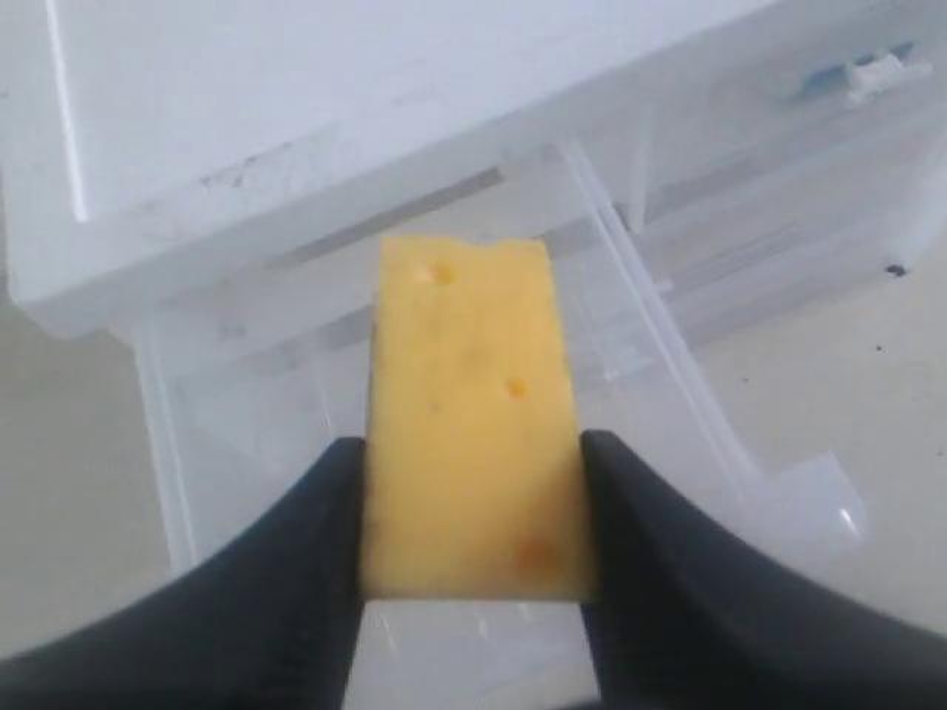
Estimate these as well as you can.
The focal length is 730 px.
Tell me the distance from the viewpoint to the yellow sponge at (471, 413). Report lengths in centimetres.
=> 11.5
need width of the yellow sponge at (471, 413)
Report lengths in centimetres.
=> 3.3
